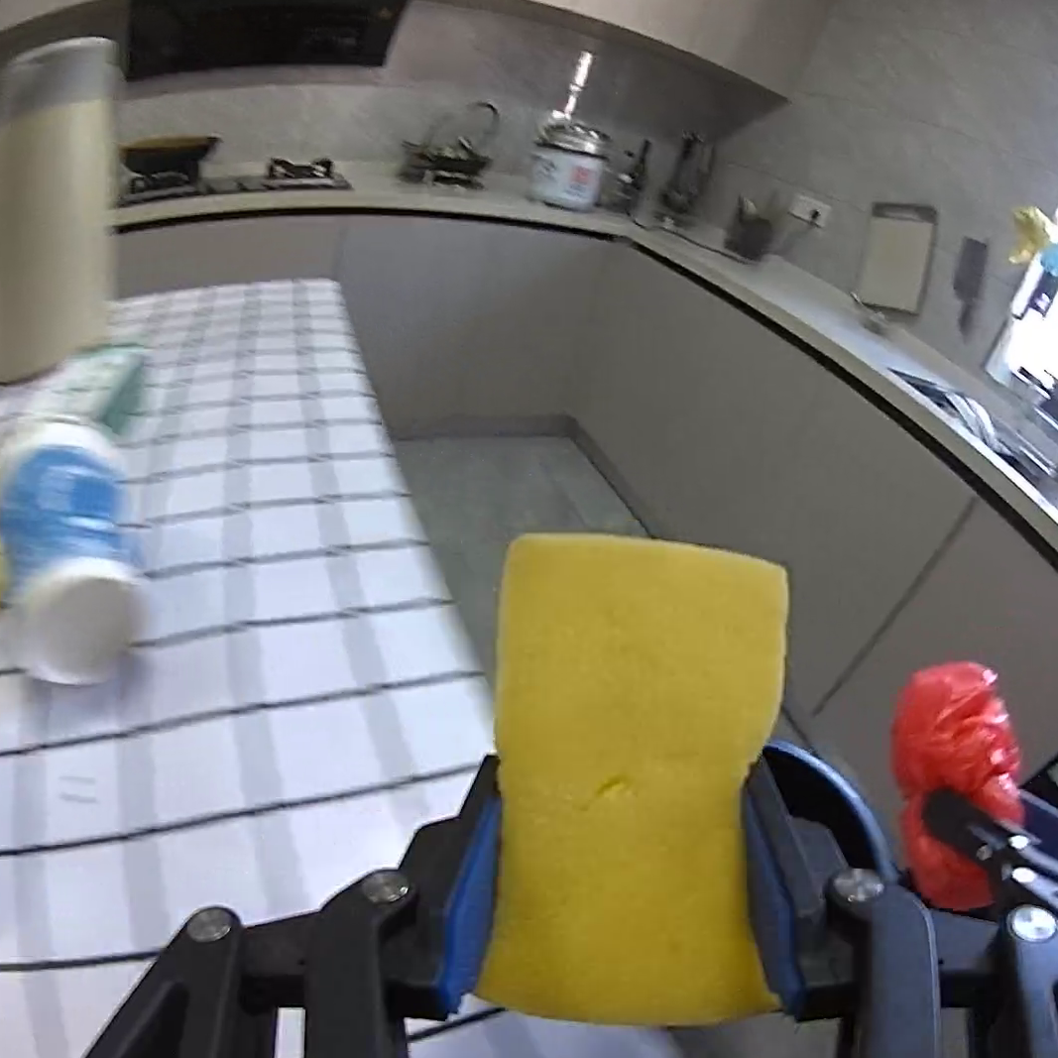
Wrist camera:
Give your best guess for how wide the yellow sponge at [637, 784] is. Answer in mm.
43 millimetres

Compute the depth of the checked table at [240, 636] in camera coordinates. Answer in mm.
179 millimetres

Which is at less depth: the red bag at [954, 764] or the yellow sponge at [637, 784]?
the yellow sponge

